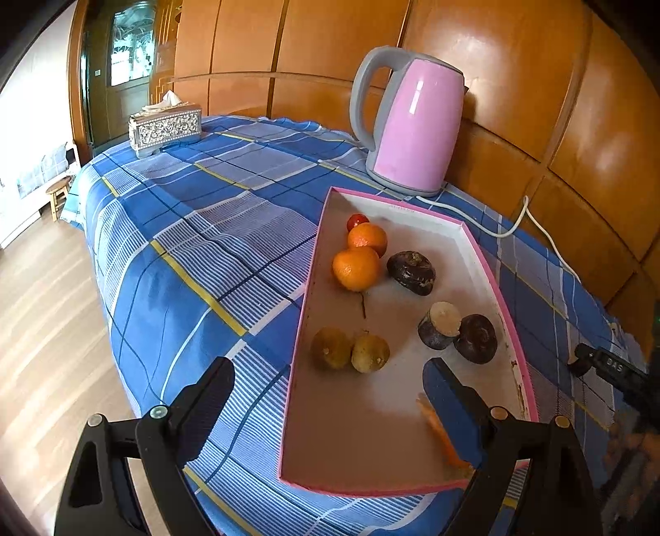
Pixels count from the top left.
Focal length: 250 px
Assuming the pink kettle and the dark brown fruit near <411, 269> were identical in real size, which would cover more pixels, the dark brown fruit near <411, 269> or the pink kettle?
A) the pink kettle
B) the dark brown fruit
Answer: B
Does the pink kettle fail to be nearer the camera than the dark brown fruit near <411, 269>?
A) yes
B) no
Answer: A
